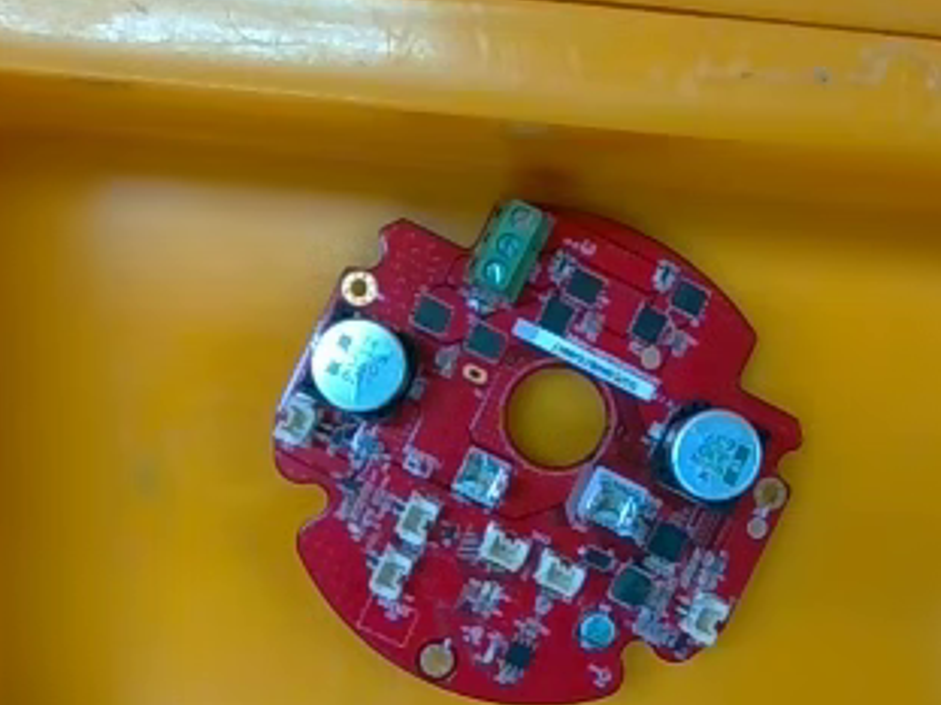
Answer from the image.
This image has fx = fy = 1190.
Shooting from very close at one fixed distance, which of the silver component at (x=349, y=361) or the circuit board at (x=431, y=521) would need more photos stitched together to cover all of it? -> the circuit board
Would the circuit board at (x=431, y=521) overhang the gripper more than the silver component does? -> yes
